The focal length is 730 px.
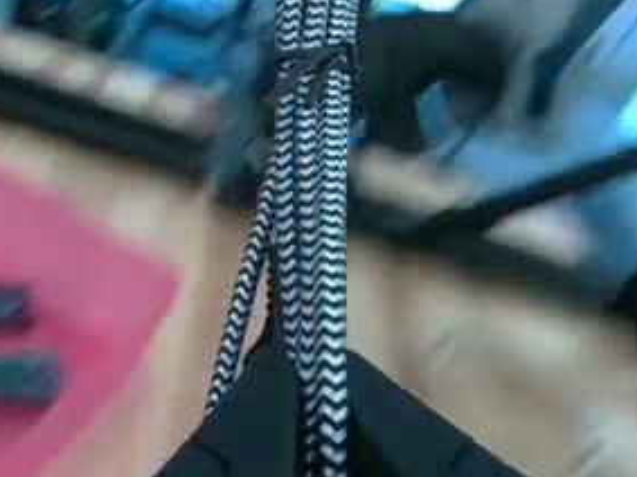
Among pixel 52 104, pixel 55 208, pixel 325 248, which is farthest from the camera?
pixel 52 104

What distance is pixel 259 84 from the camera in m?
0.602

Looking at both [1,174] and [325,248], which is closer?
[325,248]

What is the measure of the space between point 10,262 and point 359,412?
0.415 meters

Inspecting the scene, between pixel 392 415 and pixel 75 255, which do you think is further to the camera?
pixel 75 255

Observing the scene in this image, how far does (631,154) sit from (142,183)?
0.400 m

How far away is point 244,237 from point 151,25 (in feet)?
7.682

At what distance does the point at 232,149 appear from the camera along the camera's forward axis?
64.1cm

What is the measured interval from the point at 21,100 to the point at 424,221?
36.9 cm

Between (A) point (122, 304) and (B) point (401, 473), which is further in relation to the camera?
(A) point (122, 304)

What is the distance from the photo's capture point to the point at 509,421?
1.725 feet

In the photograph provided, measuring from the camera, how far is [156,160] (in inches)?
24.27

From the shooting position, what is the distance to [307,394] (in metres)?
0.091

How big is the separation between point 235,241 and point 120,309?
0.539 feet

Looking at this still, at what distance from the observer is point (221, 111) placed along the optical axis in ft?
2.206

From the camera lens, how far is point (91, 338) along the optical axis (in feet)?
1.429

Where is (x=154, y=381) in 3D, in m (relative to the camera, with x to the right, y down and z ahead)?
(-0.099, 0.086, 0.428)

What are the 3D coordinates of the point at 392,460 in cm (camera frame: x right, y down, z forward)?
(0.7, 2.2, 7.1)

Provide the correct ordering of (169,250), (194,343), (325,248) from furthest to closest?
(169,250)
(194,343)
(325,248)

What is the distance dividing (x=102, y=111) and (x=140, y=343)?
314mm

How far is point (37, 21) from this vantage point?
2324 mm

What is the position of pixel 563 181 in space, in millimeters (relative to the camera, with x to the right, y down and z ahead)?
(203, -48, 637)

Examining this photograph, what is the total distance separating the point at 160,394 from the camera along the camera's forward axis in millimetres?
422
